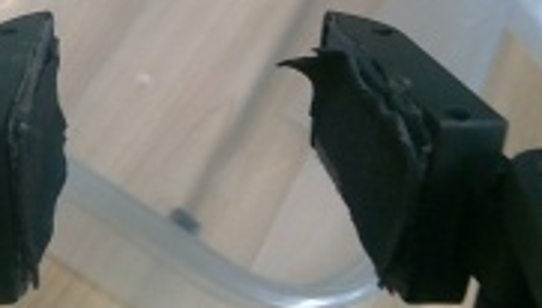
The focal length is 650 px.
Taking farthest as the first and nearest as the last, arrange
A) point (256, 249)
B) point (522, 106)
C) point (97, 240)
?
point (522, 106), point (256, 249), point (97, 240)

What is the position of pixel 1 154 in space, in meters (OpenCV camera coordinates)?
(-0.032, 0.000, 0.075)

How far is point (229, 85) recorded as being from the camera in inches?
10.11

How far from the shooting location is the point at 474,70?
6.74 inches

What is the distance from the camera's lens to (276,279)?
0.238 m

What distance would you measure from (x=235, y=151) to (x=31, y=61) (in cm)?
16.1

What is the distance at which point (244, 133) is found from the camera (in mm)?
252

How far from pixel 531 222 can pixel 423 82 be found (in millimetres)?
25

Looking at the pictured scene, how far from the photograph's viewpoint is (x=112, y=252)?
0.673 ft

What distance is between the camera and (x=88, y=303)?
0.213 meters

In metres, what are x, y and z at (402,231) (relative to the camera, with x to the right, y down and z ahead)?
(0.016, 0.010, 0.089)

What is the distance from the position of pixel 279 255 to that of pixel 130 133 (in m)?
0.069

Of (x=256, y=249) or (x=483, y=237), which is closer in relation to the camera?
(x=483, y=237)

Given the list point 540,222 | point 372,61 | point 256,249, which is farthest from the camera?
point 256,249

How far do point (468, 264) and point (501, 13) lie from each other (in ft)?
0.343

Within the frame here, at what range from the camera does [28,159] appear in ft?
0.264

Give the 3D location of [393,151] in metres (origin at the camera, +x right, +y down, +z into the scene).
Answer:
(0.015, -0.001, 0.090)

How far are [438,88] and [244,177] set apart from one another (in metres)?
0.159

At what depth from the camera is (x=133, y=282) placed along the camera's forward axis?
0.686 feet

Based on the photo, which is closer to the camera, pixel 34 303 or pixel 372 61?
pixel 372 61

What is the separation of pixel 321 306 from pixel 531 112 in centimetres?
20.8

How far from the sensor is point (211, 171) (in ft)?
0.795

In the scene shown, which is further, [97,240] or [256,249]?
[256,249]
